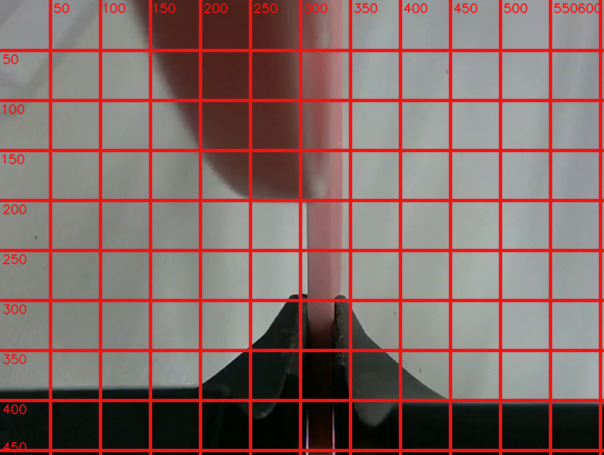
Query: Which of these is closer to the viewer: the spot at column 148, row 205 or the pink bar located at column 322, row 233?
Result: pink bar located at column 322, row 233
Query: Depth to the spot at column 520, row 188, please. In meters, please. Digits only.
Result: 0.434
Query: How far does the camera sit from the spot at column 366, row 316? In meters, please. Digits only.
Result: 0.351
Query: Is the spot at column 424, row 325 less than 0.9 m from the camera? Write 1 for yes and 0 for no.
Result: 1
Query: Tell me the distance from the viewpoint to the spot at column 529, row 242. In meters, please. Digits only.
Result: 0.425
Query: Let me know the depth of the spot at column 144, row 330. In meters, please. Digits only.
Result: 0.295
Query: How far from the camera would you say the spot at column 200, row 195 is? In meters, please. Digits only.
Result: 0.326
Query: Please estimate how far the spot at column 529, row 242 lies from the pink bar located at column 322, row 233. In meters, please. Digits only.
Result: 0.363
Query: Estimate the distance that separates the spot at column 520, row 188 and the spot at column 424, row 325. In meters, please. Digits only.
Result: 0.168
